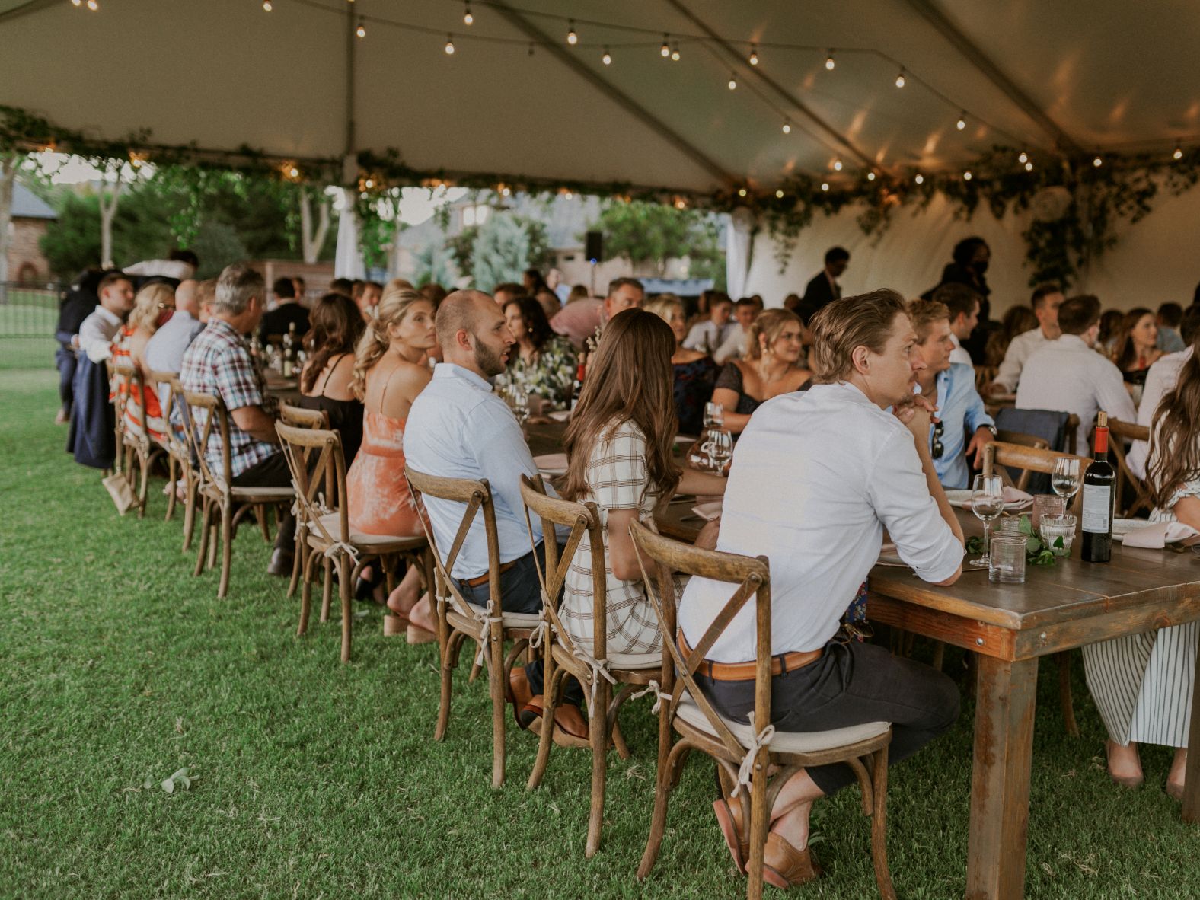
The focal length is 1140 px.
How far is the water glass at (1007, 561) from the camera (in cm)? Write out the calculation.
Opposite edges: (1006, 533), (1006, 583)
Physical size: about 11.2 cm
Size in the image = 583 - 533 = 50 px
Depth = focal length * physical size / size in the image = 1140 * 11.2 / 50 = 255.4 cm
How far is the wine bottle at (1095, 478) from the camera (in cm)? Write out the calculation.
Opposite edges: (1103, 411), (1094, 562)
Physical size: about 35.9 cm
Size in the image = sqrt((1103 - 1094)^2 + (562 - 411)^2) = 151 px
Depth = focal length * physical size / size in the image = 1140 * 35.9 / 151 = 271.0 cm
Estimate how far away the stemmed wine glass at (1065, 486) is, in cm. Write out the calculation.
Opposite edges: (1067, 456), (1064, 509)
Physical size: about 13.3 cm
Size in the image = sqrt((1067 - 1064)^2 + (509 - 456)^2) = 53 px
Depth = focal length * physical size / size in the image = 1140 * 13.3 / 53 = 286.1 cm
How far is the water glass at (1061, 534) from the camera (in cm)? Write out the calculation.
Opposite edges: (1062, 513), (1062, 556)
Physical size: about 10.4 cm
Size in the image = 556 - 513 = 43 px
Depth = focal length * physical size / size in the image = 1140 * 10.4 / 43 = 275.7 cm
